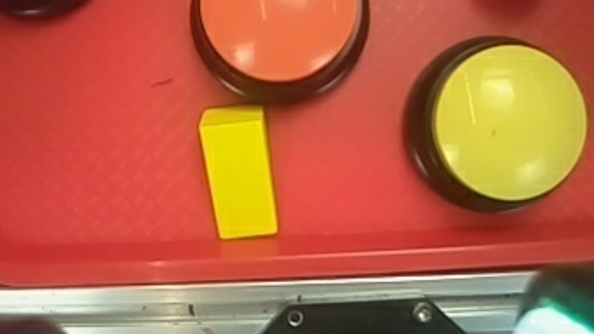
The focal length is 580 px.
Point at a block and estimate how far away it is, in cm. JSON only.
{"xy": [239, 171], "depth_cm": 27.2}
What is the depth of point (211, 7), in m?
0.262
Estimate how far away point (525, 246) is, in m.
0.273
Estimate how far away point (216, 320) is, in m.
0.276
